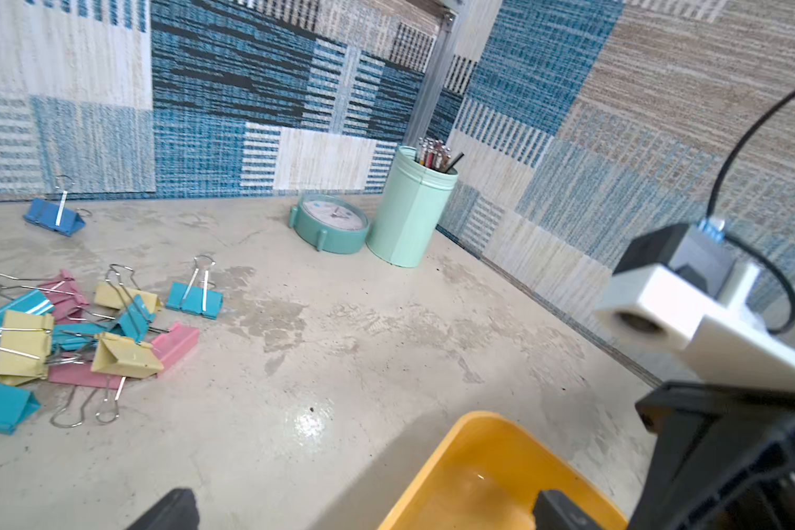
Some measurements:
Side of the binder clip @ (190,298) the gripper is on (as seen in the image): right
To reach the horizontal middle of the picture, the yellow clip @ (123,358) must slide right.
